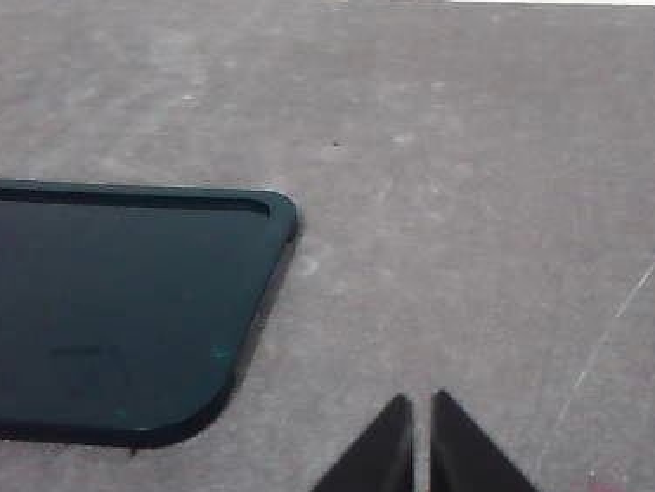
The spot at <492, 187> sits 41 cm from the camera.
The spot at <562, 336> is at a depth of 31 cm.
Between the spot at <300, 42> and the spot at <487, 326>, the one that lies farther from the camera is the spot at <300, 42>.
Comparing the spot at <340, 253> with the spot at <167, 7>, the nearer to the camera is the spot at <340, 253>.
